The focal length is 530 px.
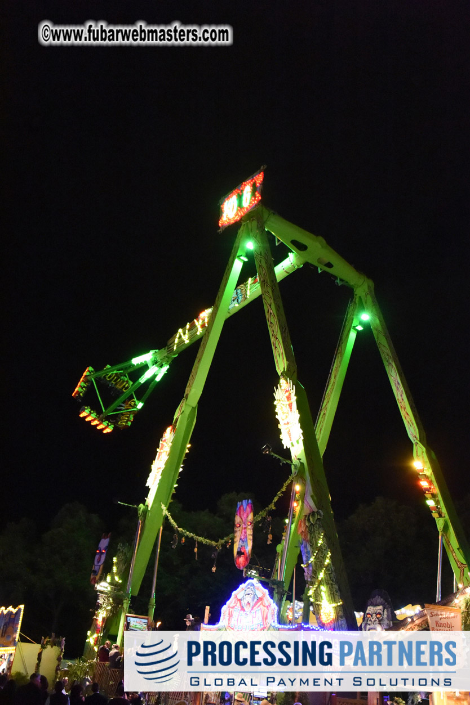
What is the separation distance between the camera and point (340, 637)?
38.9ft

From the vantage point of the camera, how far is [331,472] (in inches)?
1439

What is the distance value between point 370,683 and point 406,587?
19.8 meters

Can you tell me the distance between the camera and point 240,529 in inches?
642

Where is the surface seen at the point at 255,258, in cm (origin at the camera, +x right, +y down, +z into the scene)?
(74, -337, 1909)

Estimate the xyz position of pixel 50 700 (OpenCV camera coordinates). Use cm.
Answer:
(-216, 407, 624)

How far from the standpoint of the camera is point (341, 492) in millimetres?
36250

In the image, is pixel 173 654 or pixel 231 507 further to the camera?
pixel 231 507

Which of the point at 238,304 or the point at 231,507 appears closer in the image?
the point at 238,304

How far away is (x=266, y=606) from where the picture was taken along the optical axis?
1411 centimetres

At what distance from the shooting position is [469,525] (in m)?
26.8

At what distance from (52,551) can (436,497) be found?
83.6ft

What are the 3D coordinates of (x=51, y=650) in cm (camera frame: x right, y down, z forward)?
(-583, 946, 1691)

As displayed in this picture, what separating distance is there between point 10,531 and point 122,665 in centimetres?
2484

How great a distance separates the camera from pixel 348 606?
12922mm

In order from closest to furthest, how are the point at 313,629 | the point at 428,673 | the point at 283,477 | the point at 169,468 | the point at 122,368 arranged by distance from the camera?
1. the point at 428,673
2. the point at 313,629
3. the point at 169,468
4. the point at 122,368
5. the point at 283,477

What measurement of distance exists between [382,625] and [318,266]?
13.2 m

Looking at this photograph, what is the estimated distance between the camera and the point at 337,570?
43.8 ft

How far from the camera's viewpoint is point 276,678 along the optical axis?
1105 centimetres

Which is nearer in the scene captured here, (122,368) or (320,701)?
(320,701)

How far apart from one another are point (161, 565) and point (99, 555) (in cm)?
1472

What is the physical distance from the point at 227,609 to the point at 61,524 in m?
24.2

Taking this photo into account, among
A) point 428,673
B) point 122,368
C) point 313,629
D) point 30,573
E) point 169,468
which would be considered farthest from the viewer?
point 30,573
